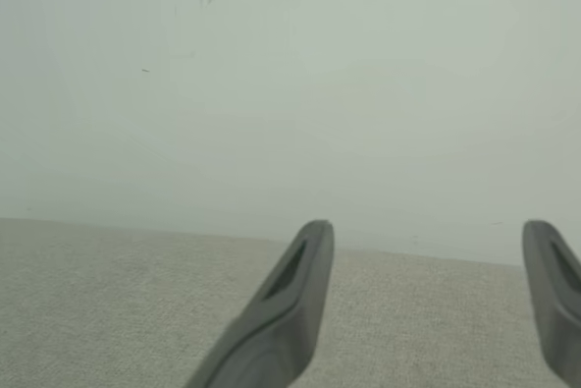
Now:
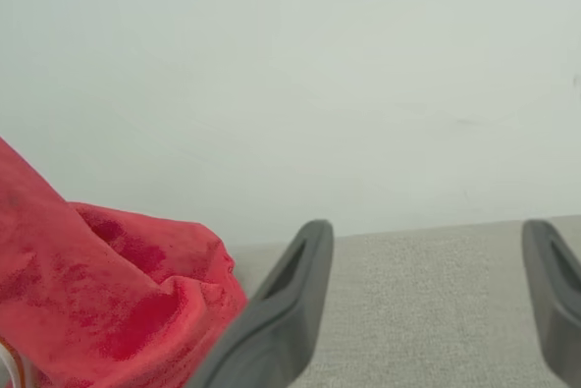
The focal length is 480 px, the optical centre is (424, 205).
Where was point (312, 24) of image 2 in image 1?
[503, 57]
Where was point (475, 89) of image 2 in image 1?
out of view
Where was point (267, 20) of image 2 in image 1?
[461, 49]
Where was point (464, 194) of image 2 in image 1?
out of view
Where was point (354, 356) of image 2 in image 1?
out of view
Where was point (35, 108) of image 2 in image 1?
[242, 104]
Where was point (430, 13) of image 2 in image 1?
out of view
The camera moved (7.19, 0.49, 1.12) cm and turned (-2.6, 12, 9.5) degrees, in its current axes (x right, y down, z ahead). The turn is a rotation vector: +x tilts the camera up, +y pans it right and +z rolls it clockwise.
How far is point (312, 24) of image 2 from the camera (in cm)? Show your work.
In image 1: (503, 57)
Lens distortion: small
With the camera's turn undone = (503, 57) rotated by (2.6, -12, -9.5) degrees = (375, 31)
Parallax in x = 375 - 312 = 63 px
Pixels from centre = 375 - 424 = -49 px
Depth = (focal length * move right - pixels from centre * move ahead) / parallax = (480 * 7.19 - (-49) * 1.12) / 63 = (3451.2 - (-54.88)) / 63 = 3506.08 / 63 = 55.7 cm
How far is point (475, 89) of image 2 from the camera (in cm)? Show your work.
In image 1: out of view, so can't triangulate
Depth ≈ 60.2 cm
